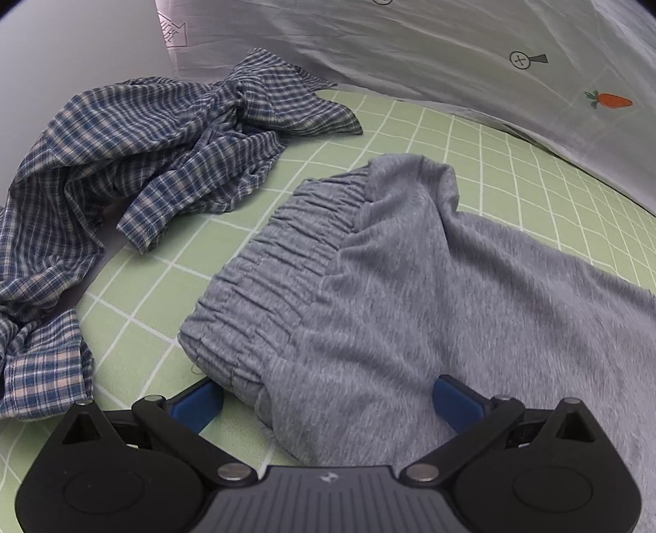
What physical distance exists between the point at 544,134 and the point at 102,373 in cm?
54.2

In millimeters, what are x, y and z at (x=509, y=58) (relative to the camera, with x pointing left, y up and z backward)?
(-226, 272, -290)

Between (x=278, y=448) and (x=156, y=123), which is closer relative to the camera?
(x=278, y=448)

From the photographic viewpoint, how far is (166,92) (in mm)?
218

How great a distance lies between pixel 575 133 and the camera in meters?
0.32

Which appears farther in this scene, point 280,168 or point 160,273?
point 280,168

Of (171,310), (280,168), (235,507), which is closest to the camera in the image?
(235,507)

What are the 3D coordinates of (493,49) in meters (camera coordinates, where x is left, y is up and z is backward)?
(-0.205, 0.281, -0.291)

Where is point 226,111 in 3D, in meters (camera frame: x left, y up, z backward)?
(0.086, 0.135, -0.240)

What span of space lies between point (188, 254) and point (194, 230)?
23 mm

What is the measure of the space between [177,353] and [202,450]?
108 mm

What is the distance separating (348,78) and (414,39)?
0.11 m

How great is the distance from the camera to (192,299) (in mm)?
179

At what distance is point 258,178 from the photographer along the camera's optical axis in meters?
0.24

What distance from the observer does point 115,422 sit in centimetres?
7.0

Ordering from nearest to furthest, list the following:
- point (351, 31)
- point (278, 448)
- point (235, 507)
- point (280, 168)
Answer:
point (235, 507), point (278, 448), point (280, 168), point (351, 31)

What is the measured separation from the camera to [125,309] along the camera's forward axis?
17.1 centimetres

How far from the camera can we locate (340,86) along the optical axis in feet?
1.31

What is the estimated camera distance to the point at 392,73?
375mm

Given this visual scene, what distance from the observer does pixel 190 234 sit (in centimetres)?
21.2

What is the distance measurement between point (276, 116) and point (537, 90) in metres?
0.34

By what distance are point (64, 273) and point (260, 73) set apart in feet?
0.81

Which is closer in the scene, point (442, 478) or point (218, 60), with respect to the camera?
point (442, 478)
